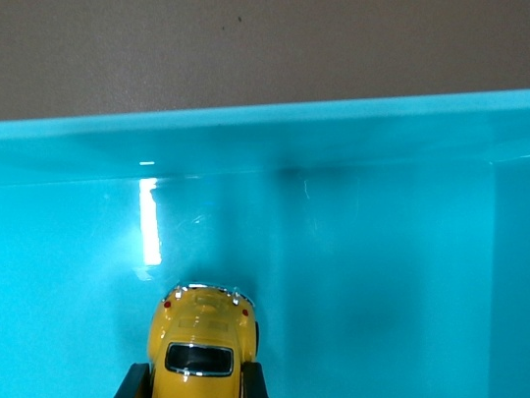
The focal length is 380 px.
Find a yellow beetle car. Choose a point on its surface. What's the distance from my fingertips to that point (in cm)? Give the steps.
Where the fingertips would meet: at (195, 384), depth: about 16.4 cm
Yellow beetle car: at (198, 368), depth: about 14.1 cm
Forward = object depth - fingertip depth = 14.1 - 16.4 = -2.3 cm
Right of the fingertips: about 0.3 cm
Down from the fingertips: about -1.5 cm
Straight-line distance = sqrt(forward^2 + right^2 + down^2) = sqrt((-2.3)^2 + 0.3^2 + (-1.5)^2) = 2.8 cm
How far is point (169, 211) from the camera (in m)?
0.181
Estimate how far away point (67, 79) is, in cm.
17.0
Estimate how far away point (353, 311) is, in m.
0.189
